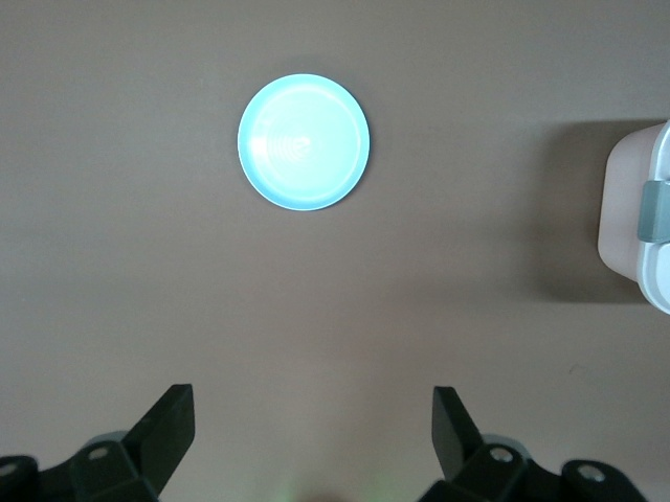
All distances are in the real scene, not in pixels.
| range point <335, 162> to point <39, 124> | 45 cm |
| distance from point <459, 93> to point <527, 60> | 10 cm |
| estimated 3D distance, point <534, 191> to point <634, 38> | 23 cm |
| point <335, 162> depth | 58 cm |
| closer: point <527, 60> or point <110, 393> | Point <527, 60> |
